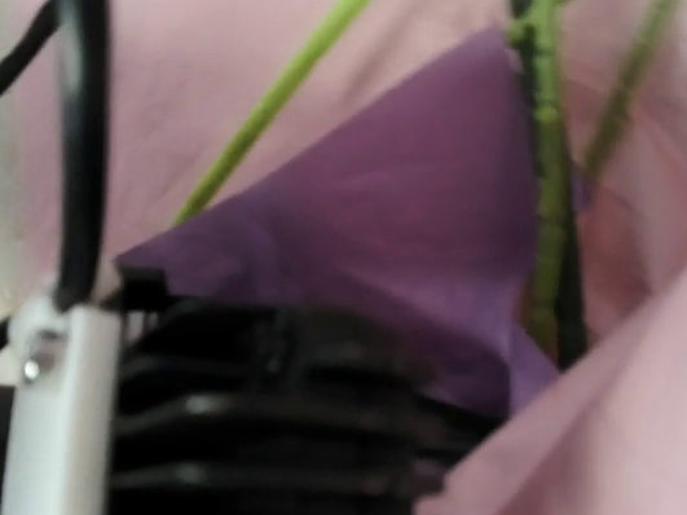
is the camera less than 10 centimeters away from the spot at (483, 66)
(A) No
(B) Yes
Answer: A
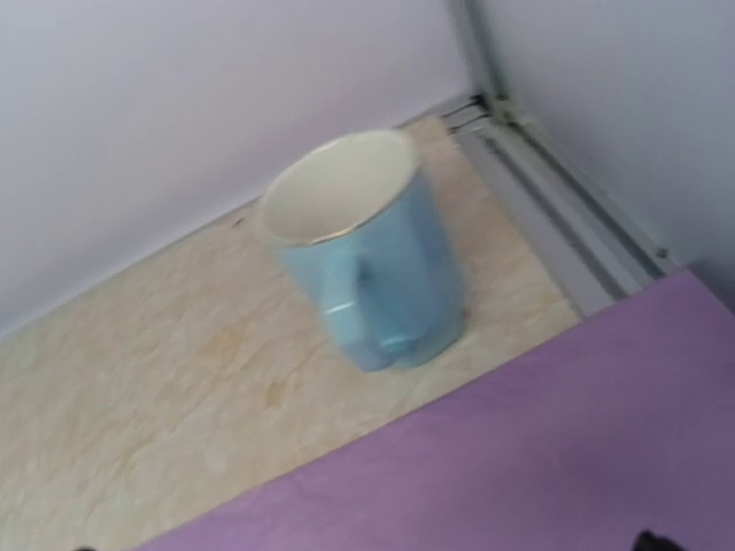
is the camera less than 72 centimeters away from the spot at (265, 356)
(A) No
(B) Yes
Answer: B
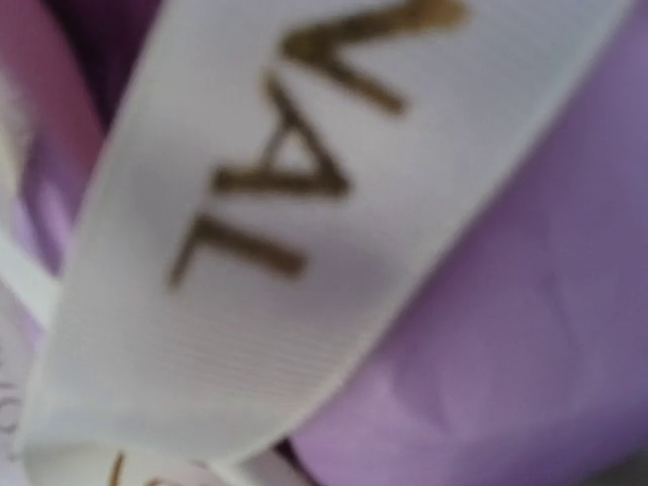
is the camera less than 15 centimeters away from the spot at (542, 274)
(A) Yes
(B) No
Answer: A
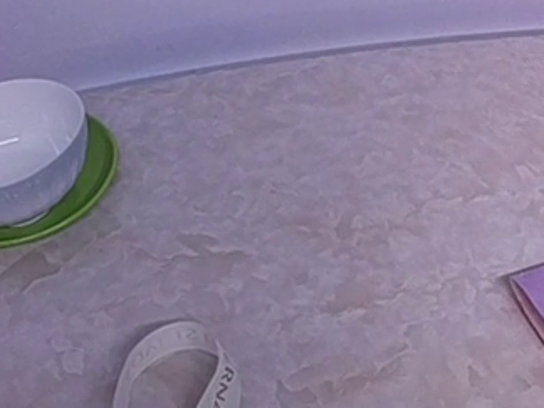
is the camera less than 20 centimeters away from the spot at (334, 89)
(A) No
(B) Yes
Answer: A
